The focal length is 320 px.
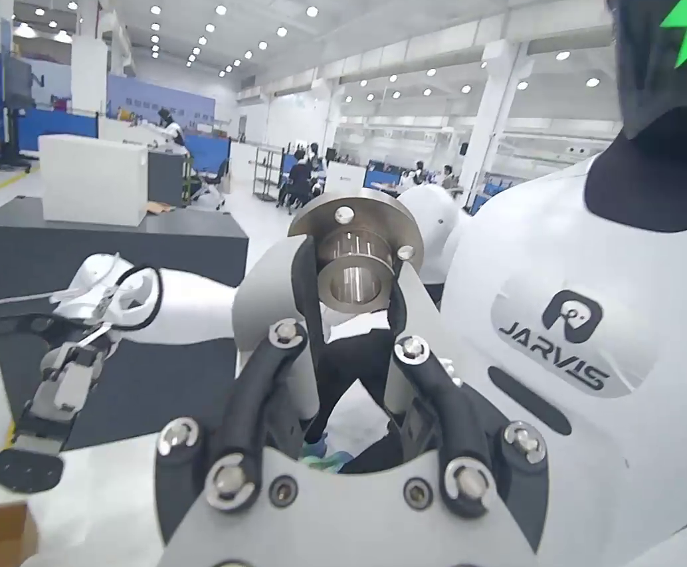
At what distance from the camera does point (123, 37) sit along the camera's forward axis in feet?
18.604

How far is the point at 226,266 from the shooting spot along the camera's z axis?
3.649ft

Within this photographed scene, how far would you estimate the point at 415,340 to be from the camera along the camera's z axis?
9.2cm

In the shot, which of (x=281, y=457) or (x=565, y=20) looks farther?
(x=565, y=20)

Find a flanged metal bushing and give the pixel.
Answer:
[356,262]

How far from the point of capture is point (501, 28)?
4311 mm

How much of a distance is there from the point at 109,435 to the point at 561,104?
636.5cm

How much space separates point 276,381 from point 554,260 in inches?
9.07

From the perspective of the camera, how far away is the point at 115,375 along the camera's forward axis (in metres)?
1.096

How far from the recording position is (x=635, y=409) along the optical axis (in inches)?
6.81

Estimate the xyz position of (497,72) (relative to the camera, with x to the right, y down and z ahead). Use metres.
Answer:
(2.382, -3.257, 4.599)

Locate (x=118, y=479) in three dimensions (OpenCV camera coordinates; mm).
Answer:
(-367, 319, 510)

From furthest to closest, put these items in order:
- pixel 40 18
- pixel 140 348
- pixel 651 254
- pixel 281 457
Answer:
1. pixel 40 18
2. pixel 140 348
3. pixel 651 254
4. pixel 281 457

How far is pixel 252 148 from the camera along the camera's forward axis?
5.922 metres

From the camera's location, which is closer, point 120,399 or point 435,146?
point 120,399

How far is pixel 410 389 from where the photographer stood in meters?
0.087

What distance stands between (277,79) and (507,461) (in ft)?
26.005

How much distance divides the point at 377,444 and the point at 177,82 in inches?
301.71
